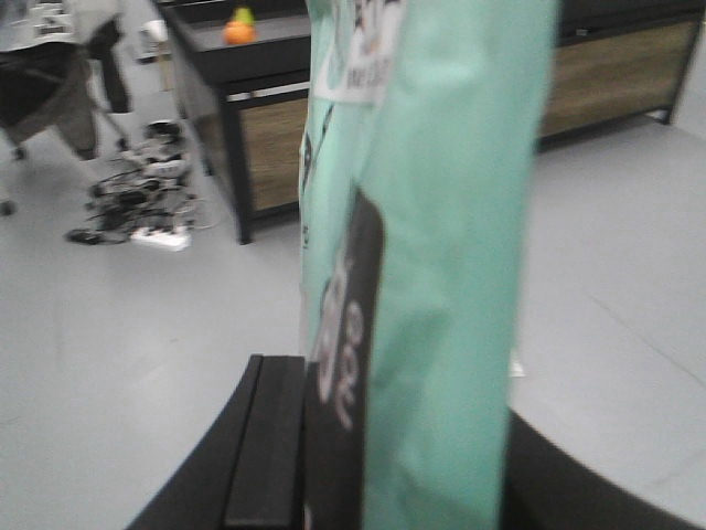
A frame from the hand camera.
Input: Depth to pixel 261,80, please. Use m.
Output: ~1.69m.
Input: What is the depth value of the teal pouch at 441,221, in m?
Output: ~0.06m.
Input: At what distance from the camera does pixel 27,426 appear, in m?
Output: ~1.41m.
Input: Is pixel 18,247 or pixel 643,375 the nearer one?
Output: Pixel 643,375.
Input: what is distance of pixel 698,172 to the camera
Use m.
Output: ~2.34m.
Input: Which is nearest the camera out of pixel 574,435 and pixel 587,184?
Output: Pixel 574,435.
